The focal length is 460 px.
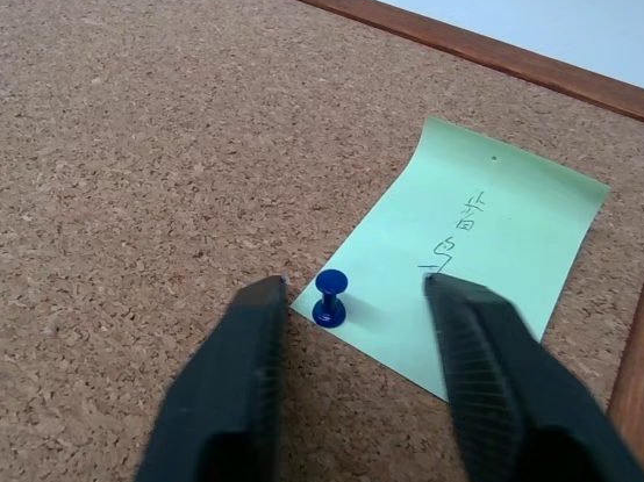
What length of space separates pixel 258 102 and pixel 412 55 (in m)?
0.07

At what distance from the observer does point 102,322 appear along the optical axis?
10.0 cm

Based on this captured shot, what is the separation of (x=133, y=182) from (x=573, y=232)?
0.12m

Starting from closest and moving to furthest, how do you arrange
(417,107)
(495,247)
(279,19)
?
(495,247) → (417,107) → (279,19)

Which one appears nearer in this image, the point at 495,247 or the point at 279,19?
the point at 495,247

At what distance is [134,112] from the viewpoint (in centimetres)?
14.8

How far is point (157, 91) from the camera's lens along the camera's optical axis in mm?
156

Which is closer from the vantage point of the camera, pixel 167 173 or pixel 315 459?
pixel 315 459

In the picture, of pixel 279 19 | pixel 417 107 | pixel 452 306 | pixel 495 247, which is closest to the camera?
pixel 452 306

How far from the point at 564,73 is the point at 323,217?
0.12m

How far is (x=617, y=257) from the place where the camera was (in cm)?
12.0

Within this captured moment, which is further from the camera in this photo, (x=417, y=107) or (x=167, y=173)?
(x=417, y=107)

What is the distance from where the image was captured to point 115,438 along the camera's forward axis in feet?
0.28

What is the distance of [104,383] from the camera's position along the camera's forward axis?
0.09 meters

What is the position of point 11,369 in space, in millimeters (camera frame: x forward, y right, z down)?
(91, -65, 27)

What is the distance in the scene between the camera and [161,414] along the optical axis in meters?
0.06

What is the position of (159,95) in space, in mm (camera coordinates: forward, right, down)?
(154, -55, -50)

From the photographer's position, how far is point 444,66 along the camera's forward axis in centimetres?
17.6

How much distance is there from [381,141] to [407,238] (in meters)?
0.04

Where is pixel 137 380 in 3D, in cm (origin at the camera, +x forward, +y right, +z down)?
(9.2, -3.8, 2.9)

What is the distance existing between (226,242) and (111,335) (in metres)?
0.04

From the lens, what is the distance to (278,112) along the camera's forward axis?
0.15 metres

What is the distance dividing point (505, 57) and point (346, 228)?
0.363 feet
